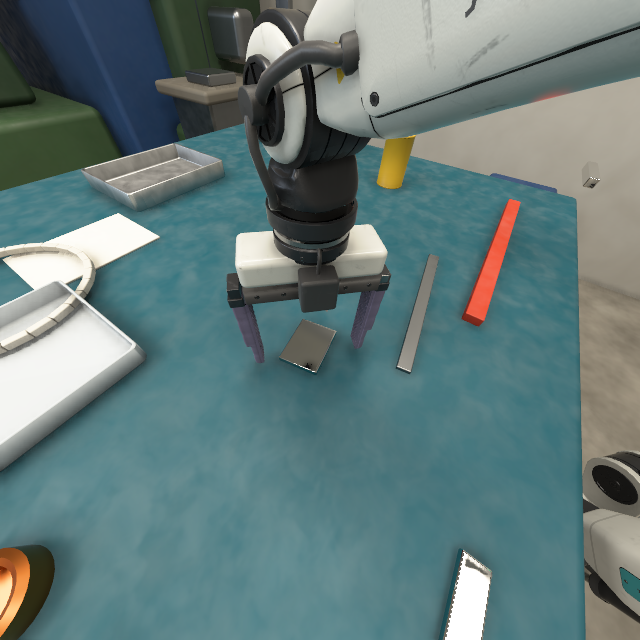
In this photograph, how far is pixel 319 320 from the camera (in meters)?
0.404

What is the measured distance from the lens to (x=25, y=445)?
263 mm

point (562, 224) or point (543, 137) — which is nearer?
point (562, 224)

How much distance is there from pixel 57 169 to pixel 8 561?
7.196 feet

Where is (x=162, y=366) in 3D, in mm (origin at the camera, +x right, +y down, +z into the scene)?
(-222, 66, 341)

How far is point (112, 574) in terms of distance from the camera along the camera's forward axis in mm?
216

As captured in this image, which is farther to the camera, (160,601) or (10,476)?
(10,476)

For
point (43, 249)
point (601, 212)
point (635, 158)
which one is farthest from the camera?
point (601, 212)

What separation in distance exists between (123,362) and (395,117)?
0.385 metres

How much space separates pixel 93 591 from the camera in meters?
0.209

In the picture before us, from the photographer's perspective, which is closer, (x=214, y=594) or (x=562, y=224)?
(x=214, y=594)

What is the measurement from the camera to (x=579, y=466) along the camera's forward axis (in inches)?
11.28

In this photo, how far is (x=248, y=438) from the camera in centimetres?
28.9

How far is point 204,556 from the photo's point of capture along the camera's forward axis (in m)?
0.225

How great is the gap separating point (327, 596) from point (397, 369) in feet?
0.808

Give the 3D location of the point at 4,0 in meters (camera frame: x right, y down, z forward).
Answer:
(-1.804, -1.827, 1.381)

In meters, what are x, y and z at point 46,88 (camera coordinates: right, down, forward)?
(-1.976, -1.673, 1.745)

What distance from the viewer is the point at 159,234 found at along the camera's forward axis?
0.535 m

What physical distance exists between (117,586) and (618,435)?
5.837 ft

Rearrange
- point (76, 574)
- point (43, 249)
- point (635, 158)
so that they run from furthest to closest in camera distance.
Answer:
point (635, 158) > point (43, 249) > point (76, 574)

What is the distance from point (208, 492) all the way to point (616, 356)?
6.865 feet

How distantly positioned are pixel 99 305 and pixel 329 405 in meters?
0.414

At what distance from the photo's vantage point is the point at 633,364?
1326 millimetres
